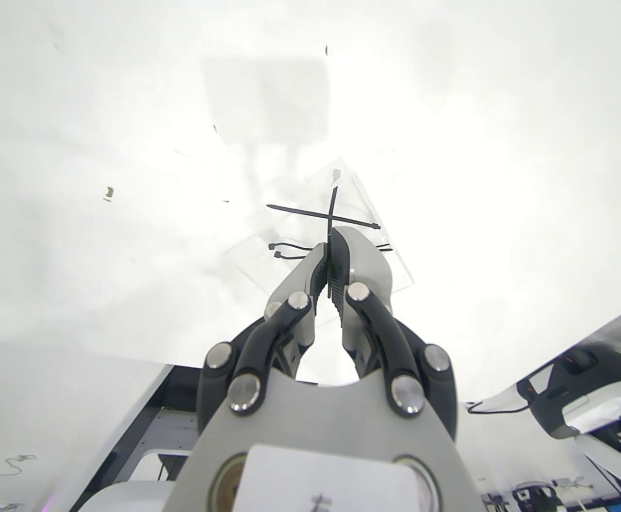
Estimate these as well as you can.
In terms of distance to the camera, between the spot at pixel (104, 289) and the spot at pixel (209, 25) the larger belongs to the spot at pixel (104, 289).
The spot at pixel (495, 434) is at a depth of 218.4 cm.
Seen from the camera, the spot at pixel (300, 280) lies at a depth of 9.9 cm.
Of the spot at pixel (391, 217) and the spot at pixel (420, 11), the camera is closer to the spot at pixel (420, 11).
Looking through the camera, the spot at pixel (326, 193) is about 15.6 cm away.
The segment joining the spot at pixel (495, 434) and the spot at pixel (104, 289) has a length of 335.0 cm.
